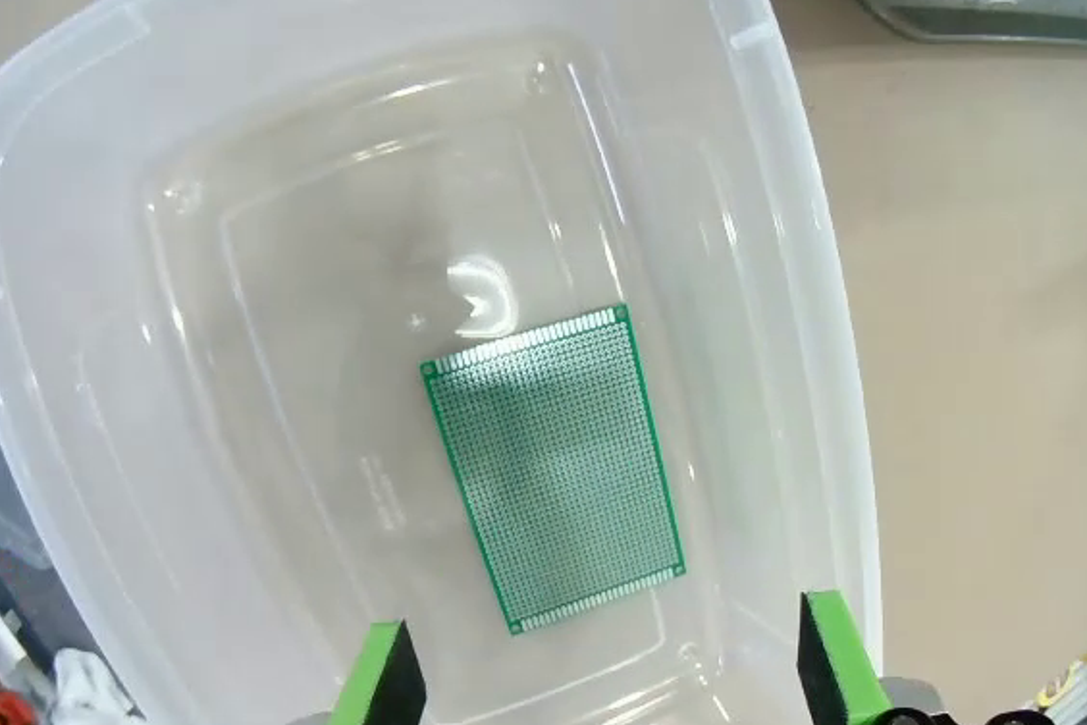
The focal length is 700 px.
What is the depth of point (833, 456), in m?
0.199
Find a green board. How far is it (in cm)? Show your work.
Pixel: (544, 419)
Endpoints: (463, 500), (655, 442)
Size in pixels = sqrt((655 - 463)**2 + (500 - 442)**2) = 201 px
Actual size ~ 7.9 cm
Depth = focal length * actual size / size in pixels = 700 * 7.9 / 201 = 27.5 cm
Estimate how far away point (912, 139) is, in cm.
27.8
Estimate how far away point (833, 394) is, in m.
0.187
